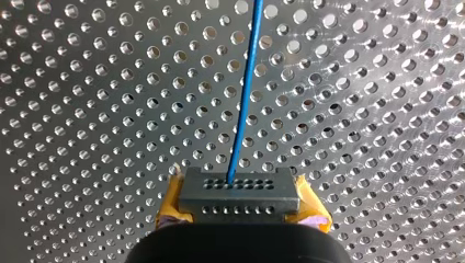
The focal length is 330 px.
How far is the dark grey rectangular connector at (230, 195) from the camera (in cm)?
11.6
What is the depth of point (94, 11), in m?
0.235
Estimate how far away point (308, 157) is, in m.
0.271
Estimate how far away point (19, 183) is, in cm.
31.6
